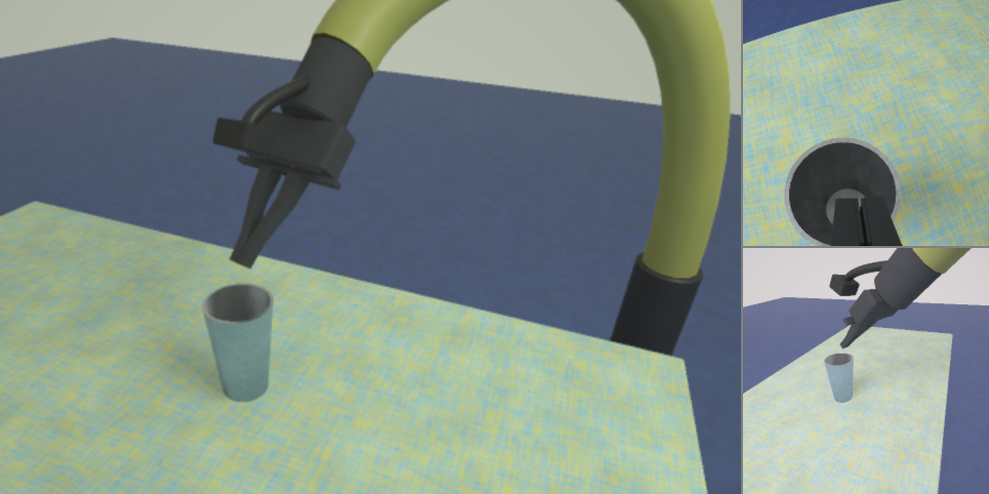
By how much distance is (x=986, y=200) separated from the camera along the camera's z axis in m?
0.242

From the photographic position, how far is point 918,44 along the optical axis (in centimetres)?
32.6

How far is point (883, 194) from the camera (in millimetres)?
171

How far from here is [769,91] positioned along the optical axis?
11.36 inches

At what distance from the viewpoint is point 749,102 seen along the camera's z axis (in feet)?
0.924

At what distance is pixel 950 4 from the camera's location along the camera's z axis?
0.369 metres

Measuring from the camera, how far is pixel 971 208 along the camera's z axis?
0.780 feet
